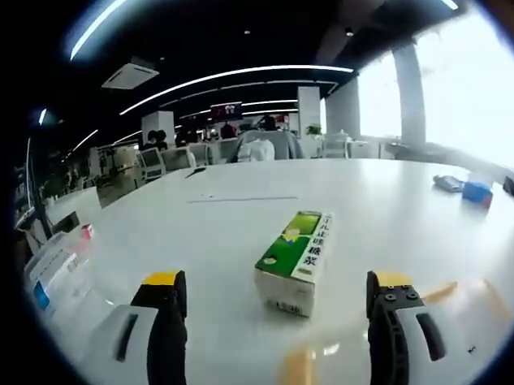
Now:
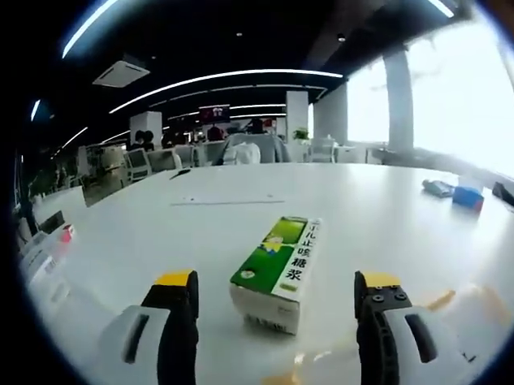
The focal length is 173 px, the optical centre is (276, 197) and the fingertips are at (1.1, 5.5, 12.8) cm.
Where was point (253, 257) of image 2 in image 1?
[274, 246]
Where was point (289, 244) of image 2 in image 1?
[305, 235]
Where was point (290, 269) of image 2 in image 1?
[306, 256]
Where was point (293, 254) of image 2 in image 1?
[309, 243]
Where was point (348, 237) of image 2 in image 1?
[360, 230]
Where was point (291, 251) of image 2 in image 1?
[307, 241]
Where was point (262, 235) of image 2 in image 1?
[281, 228]
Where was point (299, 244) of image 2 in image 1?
[314, 234]
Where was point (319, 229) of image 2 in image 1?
[332, 222]
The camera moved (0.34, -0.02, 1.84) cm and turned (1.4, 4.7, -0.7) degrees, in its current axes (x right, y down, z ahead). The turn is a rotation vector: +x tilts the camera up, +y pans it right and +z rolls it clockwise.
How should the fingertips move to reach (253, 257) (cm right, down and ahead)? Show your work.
Same point in image 1: (274, 246)
Lens distortion: small
With the camera's turn undone = (274, 246) rotated by (-1.4, -4.7, 0.7) degrees = (259, 251)
Shift in x = 259 - 253 = 6 px, too small to triangulate
Depth by eye ~ 13.3 cm
Right of the camera ~ -1.8 cm
Down from the camera ~ 4.8 cm
From the fingertips = (right, down, depth) - fingertips = (-1.8, 4.8, 13.3) - (1.1, 5.5, 12.8) = (-2.9, -0.7, 0.5) cm
If I closed now, would that point be between the fingertips? maybe
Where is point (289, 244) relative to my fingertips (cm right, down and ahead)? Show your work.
Same point in image 1: (305, 235)
Lens distortion: small
With the camera's turn undone = (305, 235) rotated by (-1.4, -4.7, 0.7) degrees = (290, 239)
Shift in y = 239 - 244 = -5 px, too small to triangulate
Depth by eye ~ 14.9 cm
Right of the camera ~ 1.2 cm
Down from the camera ~ 4.2 cm
From the fingertips = (right, down, depth) - fingertips = (1.2, 4.2, 14.9) - (1.1, 5.5, 12.8) = (0.1, -1.3, 2.1) cm
If I closed now, would that point be between the fingertips? no
